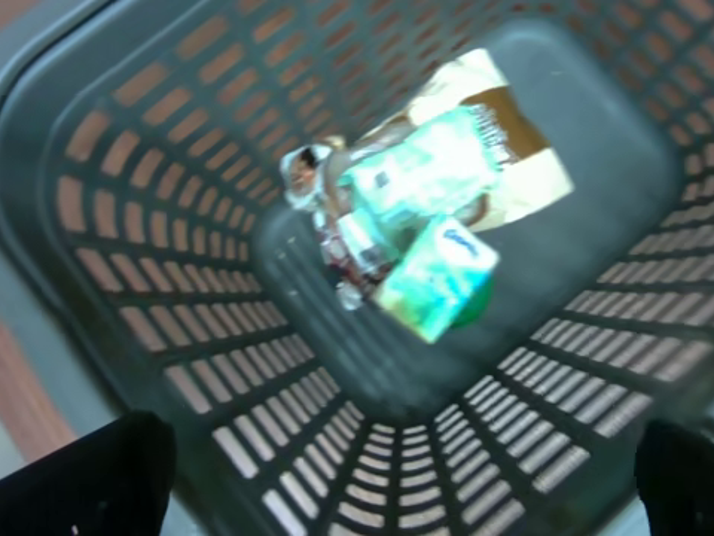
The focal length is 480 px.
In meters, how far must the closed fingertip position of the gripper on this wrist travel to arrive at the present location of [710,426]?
0.138

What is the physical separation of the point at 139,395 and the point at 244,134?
0.623 feet

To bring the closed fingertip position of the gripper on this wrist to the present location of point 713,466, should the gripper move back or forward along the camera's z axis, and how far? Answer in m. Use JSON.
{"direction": "back", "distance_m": 0.026}

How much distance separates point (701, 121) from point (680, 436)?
1.259 ft

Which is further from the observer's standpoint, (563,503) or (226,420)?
(226,420)

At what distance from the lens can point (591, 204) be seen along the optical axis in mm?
413

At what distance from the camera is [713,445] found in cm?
7.4

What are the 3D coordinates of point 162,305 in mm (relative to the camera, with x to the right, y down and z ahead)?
(-103, 20, 267)

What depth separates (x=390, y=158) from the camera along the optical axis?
372 millimetres

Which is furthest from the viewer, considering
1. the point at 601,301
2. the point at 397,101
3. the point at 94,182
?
the point at 397,101

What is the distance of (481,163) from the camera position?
38.2cm

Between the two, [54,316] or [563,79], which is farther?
[563,79]

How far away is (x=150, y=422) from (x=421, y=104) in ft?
1.181

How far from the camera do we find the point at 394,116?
41.0 centimetres

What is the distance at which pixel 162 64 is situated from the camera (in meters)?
0.240

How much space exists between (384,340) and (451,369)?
2.48 inches

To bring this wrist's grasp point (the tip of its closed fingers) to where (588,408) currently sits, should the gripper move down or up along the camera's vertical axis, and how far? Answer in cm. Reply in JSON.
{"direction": "down", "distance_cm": 3.6}

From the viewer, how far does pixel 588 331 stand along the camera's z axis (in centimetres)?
31.5

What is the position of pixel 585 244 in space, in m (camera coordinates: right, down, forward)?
(0.201, -0.020, 0.409)

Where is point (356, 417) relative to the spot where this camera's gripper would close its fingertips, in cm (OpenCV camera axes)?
(-0.8, 8.4, 28.7)

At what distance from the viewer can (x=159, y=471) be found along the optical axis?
98 mm

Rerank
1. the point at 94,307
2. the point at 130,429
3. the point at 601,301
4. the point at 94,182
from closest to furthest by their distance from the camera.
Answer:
the point at 130,429, the point at 94,307, the point at 94,182, the point at 601,301

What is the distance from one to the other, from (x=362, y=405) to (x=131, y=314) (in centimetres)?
22.0

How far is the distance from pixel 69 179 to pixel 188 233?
100 mm

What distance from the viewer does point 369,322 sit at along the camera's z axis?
0.423m

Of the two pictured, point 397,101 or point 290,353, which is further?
point 397,101

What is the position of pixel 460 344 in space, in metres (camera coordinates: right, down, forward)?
(0.090, 0.066, 0.412)
